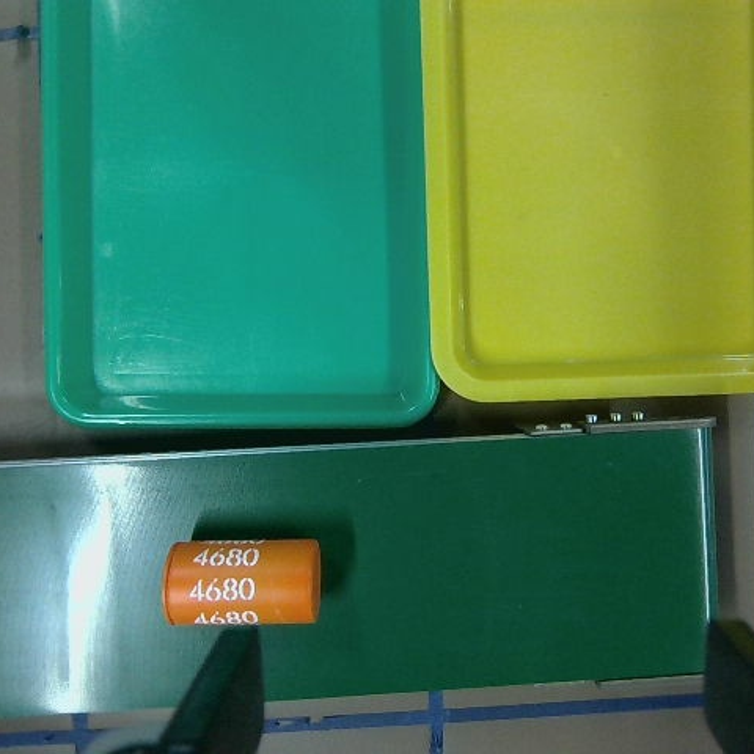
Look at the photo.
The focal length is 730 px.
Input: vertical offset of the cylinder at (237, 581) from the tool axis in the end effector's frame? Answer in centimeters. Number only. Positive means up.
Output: -8.1
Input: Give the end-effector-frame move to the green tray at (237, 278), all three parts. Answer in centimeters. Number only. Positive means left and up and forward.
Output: [+13.9, +9.4, +34.3]
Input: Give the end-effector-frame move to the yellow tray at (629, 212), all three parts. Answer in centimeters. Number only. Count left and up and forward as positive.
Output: [-12.9, +14.0, +35.8]
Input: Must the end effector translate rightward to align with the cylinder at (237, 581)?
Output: nope
